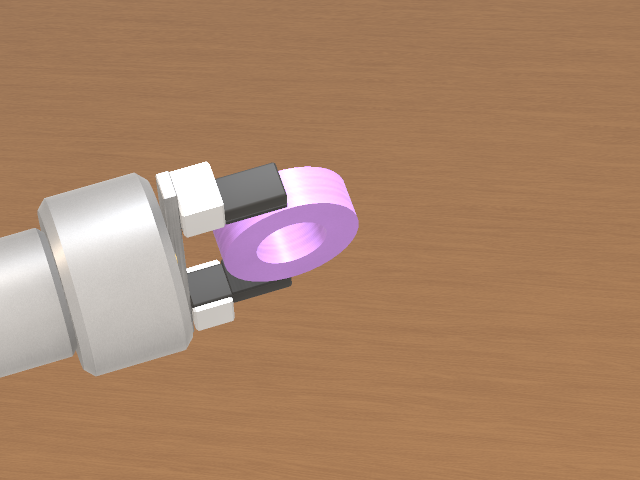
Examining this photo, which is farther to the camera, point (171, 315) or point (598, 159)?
point (598, 159)

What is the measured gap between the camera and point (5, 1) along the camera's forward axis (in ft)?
13.734

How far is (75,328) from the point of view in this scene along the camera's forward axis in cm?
117.9

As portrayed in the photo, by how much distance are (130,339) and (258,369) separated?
1.922 meters

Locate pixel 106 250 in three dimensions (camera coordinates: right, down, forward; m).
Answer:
(-0.089, 0.004, 1.175)

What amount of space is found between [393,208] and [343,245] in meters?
2.173

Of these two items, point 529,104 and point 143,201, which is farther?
point 529,104

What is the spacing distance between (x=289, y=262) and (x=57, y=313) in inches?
4.41

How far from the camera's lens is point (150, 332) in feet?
3.890

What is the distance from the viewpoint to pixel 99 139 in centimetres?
370.3

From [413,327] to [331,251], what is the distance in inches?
75.11

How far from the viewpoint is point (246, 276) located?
1232mm

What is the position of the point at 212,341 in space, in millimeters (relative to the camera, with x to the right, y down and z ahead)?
(-122, 115, 3175)

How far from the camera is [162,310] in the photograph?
118.1 centimetres

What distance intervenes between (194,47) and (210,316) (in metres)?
2.703

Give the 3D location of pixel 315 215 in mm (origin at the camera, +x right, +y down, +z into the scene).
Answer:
(-2, -11, 1205)

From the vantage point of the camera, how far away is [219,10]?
4.040 meters

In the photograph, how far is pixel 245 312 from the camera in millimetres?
3225

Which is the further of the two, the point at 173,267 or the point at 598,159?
the point at 598,159

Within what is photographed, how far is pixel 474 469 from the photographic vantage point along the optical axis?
286.2 cm

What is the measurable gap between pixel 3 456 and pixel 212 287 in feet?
5.919
